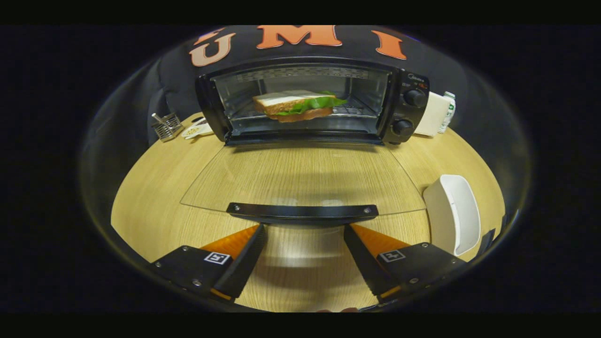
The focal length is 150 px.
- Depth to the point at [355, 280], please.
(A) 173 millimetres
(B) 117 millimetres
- B
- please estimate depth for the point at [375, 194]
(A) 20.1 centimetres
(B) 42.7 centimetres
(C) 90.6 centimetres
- A
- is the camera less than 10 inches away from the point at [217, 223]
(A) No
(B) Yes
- B
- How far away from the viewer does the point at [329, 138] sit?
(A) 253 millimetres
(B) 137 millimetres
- A
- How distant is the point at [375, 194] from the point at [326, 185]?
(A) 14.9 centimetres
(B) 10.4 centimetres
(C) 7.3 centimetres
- C
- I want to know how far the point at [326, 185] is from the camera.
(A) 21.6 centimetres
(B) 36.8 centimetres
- A
